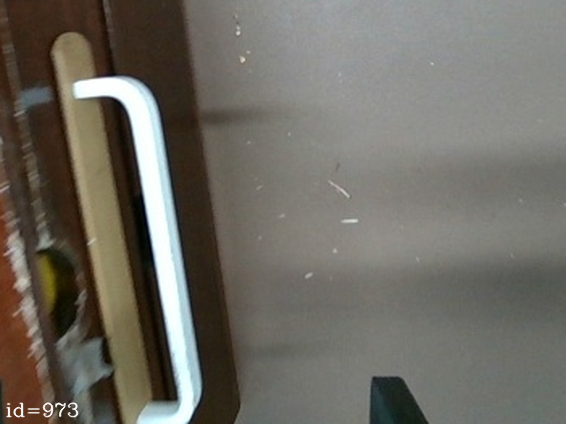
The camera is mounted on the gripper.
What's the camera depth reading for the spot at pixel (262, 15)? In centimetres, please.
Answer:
38.6
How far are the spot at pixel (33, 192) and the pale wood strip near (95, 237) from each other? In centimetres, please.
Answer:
4.1
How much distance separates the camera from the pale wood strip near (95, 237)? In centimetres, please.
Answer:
26.0
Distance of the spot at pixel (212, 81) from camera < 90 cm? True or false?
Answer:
true
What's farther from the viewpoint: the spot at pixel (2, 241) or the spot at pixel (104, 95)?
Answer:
spot at pixel (104, 95)
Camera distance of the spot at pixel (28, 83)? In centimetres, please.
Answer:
22.5
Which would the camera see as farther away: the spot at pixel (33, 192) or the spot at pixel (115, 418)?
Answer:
spot at pixel (115, 418)
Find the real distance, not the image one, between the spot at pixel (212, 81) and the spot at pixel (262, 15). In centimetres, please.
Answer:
5.4
